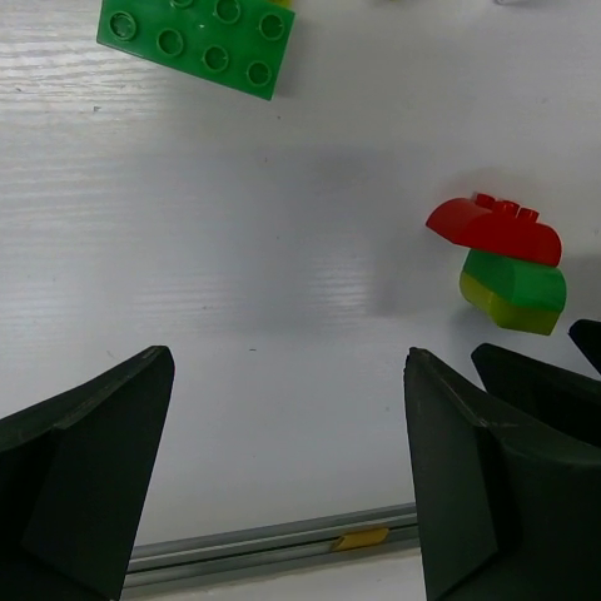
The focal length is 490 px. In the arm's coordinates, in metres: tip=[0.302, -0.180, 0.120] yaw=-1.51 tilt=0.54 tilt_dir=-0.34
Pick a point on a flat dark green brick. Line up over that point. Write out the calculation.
Flat dark green brick: at (199, 43)
Where the gripper would land: (236, 257)
Offset right in the picture ≈ -0.014 m
Offset up in the picture ≈ 0.092 m
Picture right, in the arm's axes = (cos(yaw), sin(yaw)) = (cos(-1.51), sin(-1.51)) = (0.061, -0.998)
Picture up, in the arm's axes = (-sin(yaw), cos(yaw)) = (0.998, 0.061)
Move = offset right × picture right + offset up × picture up = -0.014 × (0.061, -0.998) + 0.092 × (0.998, 0.061) = (0.091, 0.020) m
Target = tip + move = (0.302, -0.180) + (0.091, 0.020) = (0.393, -0.160) m
Distance to move = √(0.091² + 0.020²) = 0.093 m
Lined up before the move (within 0.02 m)? 0.093 ≥ 0.02, so no
